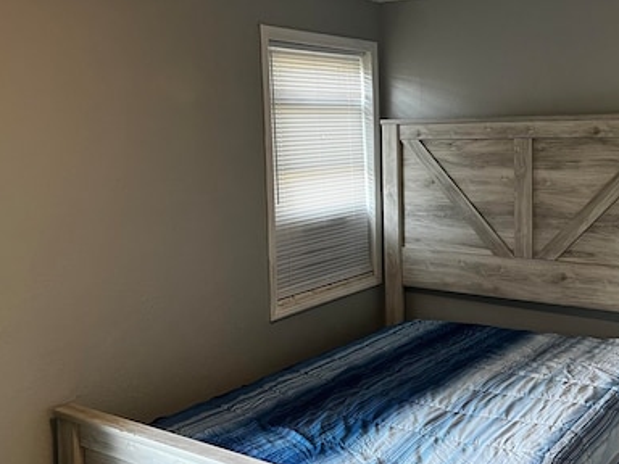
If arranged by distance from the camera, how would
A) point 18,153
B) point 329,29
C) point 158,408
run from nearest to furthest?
point 18,153 → point 158,408 → point 329,29

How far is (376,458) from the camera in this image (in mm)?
2558

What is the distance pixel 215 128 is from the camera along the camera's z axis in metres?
3.35

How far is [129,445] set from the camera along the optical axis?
101 inches

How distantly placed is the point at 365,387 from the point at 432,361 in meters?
0.44

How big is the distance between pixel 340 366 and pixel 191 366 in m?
0.66

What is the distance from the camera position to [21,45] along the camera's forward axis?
8.57ft

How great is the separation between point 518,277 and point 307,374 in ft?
4.05

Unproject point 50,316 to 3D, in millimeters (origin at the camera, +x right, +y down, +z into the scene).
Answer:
(-882, 287, 2764)

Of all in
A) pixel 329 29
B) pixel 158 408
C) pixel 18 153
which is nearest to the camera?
pixel 18 153

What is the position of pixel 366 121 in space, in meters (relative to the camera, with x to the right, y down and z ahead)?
(0.32, -0.61, 4.33)

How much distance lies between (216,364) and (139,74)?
4.12 feet

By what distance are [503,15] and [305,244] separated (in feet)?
5.04

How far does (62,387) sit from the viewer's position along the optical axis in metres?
2.82

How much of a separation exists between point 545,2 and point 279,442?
8.13 ft

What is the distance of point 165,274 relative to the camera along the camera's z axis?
3.15 m

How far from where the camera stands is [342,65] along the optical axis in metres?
4.17

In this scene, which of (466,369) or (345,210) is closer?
(466,369)

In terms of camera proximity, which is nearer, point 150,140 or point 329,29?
point 150,140

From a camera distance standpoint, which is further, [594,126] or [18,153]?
[594,126]

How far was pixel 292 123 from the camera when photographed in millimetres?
3830

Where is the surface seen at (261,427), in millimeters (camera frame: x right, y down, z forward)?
(-165, 687, 2829)

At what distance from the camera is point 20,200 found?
2642 millimetres
